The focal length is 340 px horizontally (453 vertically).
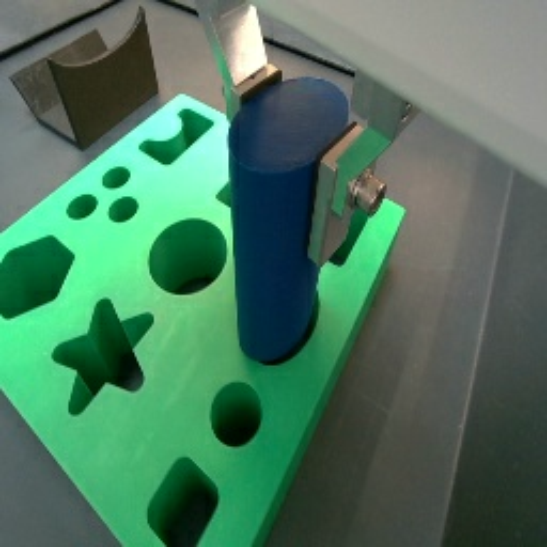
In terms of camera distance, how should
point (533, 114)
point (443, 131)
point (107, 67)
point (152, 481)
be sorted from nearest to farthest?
point (533, 114), point (152, 481), point (107, 67), point (443, 131)

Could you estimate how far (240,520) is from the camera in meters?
0.149

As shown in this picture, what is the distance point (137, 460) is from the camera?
16.1cm

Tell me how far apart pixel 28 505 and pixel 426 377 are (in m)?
0.262

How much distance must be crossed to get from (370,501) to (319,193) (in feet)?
0.491

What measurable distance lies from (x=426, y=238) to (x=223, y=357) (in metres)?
0.216

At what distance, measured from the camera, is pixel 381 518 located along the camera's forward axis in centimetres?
19.3

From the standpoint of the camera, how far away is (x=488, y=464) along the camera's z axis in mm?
182

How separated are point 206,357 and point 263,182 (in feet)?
0.319

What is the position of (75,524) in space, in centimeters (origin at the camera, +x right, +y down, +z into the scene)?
(-11.0, 10.8, 19.1)

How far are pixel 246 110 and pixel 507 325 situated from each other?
214mm

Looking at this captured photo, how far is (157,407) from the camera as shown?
0.174 metres

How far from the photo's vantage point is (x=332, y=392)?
0.229 m

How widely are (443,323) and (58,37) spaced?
60.6 cm

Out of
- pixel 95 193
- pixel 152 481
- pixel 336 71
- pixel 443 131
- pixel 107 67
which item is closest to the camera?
pixel 152 481

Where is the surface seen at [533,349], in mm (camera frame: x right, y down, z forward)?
(154, 32, 191)

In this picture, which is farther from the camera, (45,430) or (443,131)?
(443,131)

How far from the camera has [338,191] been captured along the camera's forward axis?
0.117m

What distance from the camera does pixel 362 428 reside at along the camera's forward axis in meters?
0.219

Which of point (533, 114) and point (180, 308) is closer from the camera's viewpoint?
point (533, 114)

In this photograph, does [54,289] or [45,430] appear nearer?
[45,430]

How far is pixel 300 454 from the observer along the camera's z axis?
0.191 metres

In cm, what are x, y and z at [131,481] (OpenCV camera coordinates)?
(-6.4, 7.3, 15.6)
